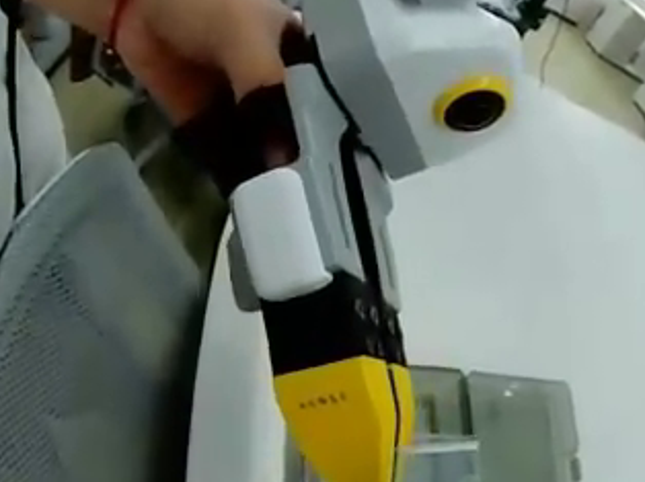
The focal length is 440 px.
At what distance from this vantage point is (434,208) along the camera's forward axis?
1.514 feet

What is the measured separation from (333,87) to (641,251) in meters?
0.621

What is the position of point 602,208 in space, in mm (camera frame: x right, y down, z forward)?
(416, -67, 562)

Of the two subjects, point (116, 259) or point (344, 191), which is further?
point (116, 259)

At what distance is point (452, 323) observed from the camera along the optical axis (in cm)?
37.7

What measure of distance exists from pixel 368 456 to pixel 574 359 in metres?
0.380

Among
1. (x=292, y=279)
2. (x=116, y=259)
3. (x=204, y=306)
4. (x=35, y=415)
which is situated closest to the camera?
(x=292, y=279)

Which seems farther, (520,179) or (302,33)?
(520,179)

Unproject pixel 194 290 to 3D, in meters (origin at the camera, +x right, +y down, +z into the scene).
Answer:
(-0.105, 0.037, 0.343)

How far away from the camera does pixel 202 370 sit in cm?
30.6

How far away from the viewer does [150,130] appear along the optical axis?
1.413 meters

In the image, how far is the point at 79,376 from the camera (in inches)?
8.77

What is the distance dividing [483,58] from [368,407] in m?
0.109

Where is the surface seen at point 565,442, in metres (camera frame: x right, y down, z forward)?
(0.204, 0.166, 0.296)

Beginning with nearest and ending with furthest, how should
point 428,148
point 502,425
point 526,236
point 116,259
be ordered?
point 428,148 < point 116,259 < point 502,425 < point 526,236

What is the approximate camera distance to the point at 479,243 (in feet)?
1.464

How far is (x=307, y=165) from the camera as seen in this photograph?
0.364 feet

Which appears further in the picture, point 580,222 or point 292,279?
point 580,222

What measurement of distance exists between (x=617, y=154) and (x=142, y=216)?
2.670 ft

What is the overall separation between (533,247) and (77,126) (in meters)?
1.557

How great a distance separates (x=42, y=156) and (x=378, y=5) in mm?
199

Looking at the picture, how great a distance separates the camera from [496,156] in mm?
554

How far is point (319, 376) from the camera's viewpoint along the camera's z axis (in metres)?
0.104
